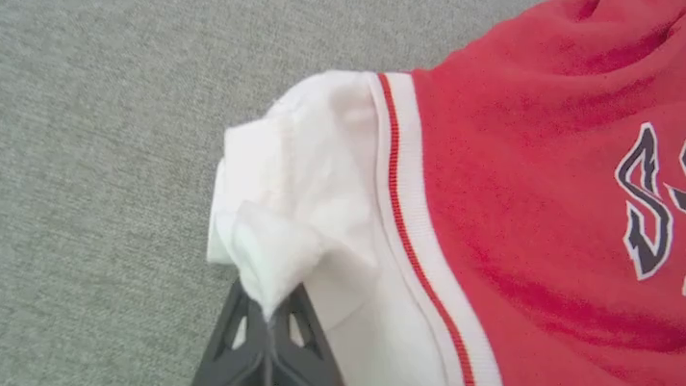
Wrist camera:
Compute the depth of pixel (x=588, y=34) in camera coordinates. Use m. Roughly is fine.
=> 0.22 metres
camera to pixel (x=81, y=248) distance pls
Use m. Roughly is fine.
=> 0.12 metres
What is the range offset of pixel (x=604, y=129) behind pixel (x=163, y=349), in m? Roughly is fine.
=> 0.09 metres
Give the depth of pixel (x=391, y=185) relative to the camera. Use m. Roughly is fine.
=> 0.15 metres
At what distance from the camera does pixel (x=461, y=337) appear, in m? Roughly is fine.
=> 0.13 metres
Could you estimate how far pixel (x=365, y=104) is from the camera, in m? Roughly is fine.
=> 0.16 metres
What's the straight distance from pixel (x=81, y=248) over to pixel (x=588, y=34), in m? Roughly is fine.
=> 0.22 metres
